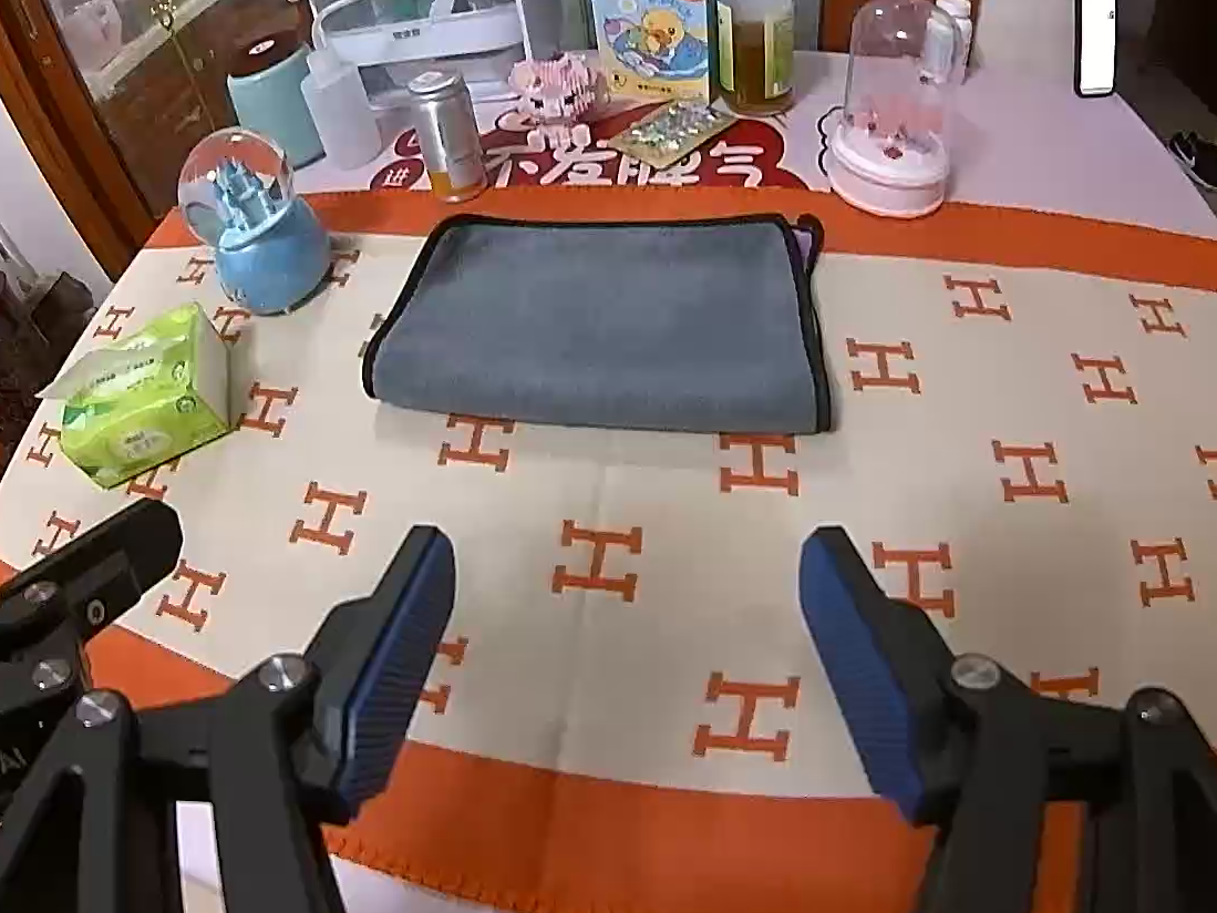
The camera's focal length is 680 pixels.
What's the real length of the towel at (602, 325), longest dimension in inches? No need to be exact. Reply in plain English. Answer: The physical length of the towel at (602, 325) comes to roughly 12 inches.
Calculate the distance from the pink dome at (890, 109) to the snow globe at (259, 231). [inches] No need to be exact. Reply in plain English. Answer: The 3D distance between the pink dome at (890, 109) and the snow globe at (259, 231) comes to 20 inches.
